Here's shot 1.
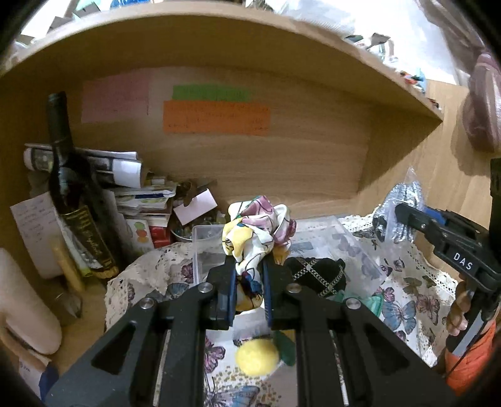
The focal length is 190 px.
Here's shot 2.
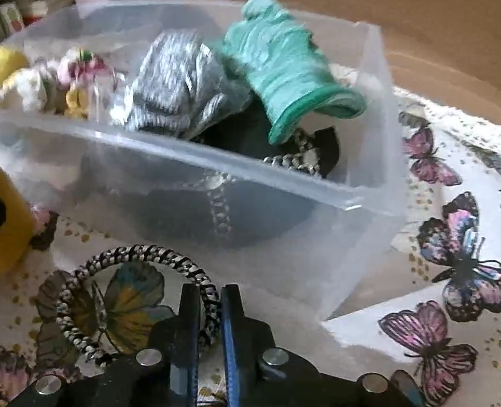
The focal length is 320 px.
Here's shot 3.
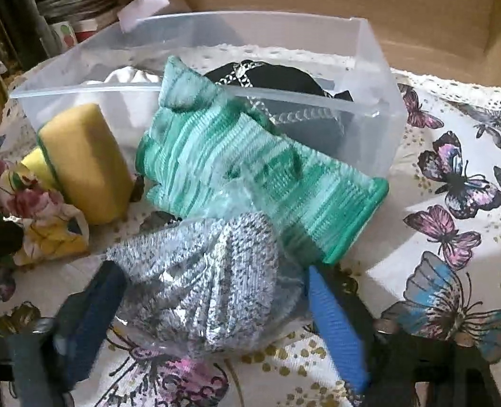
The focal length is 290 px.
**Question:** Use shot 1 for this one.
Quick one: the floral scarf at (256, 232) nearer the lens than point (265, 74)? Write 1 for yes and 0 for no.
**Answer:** 1

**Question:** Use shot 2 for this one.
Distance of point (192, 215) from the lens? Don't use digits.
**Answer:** Eleven centimetres.

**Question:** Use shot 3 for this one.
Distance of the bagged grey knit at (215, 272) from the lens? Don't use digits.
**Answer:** Ten centimetres.

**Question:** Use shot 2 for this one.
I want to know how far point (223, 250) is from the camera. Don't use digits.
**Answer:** Twelve centimetres.

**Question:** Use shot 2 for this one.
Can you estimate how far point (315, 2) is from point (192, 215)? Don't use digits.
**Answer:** Twenty-eight centimetres.

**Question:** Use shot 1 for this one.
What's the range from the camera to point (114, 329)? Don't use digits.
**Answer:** Five centimetres.

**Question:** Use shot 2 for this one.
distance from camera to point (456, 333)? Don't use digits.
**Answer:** Twelve centimetres.

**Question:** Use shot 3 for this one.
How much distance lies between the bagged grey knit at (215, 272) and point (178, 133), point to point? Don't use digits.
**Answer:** Six centimetres.

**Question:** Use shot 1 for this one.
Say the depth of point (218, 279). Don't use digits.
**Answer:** Nine centimetres.

